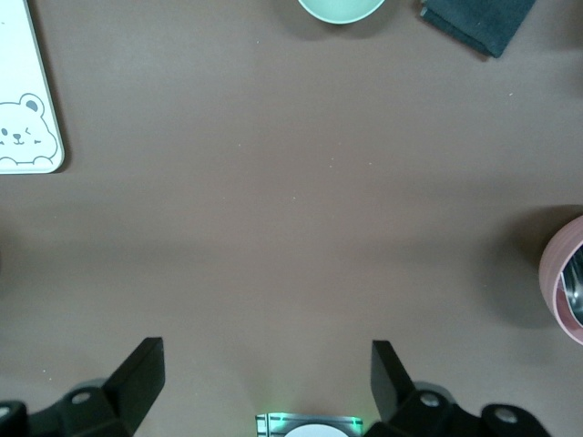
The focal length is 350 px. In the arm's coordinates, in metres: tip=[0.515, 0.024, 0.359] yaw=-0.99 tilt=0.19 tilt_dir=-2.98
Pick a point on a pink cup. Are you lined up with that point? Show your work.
Pink cup: pixel (563, 245)
Where the gripper would land: (303, 188)
Error right in the picture ≈ 0.329 m
Error up in the picture ≈ -0.054 m
Picture right, in the arm's axes = (cos(yaw), sin(yaw)) = (cos(-0.99), sin(-0.99)) = (0.549, -0.836)
Picture up, in the arm's axes = (-sin(yaw), cos(yaw)) = (0.836, 0.549)
Move = error right · picture right + error up · picture up = 0.329 · (0.549, -0.836) + (-0.054) · (0.836, 0.549) = (0.135, -0.305) m
New position = tip + move = (0.515, 0.024) + (0.135, -0.305) = (0.650, -0.281) m
Length of the move = √(0.135² + (-0.305)²) = 0.334 m
Lined up (within 0.02 m)? 0.334 ≥ 0.02, so no
